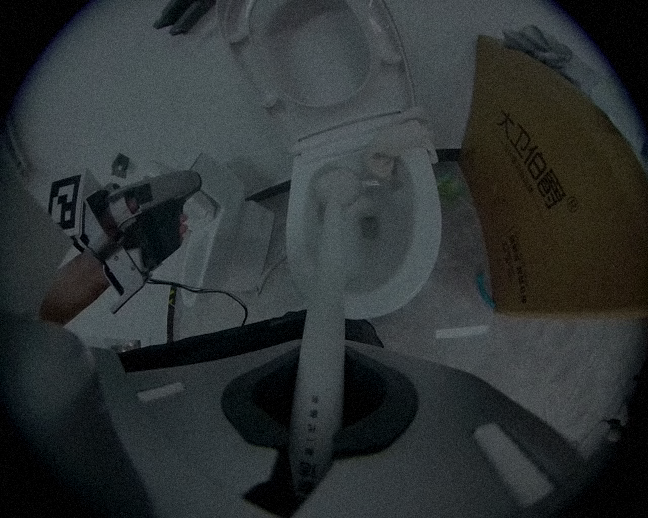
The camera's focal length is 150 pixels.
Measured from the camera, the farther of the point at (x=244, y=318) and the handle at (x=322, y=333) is the point at (x=244, y=318).
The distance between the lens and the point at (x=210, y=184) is 56.9 centimetres.
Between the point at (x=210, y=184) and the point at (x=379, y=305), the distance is 81.6 centimetres.
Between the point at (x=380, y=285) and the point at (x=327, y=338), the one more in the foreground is the point at (x=327, y=338).
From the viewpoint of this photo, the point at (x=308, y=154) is 39.8 centimetres away.
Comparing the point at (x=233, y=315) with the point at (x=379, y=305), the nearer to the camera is the point at (x=379, y=305).
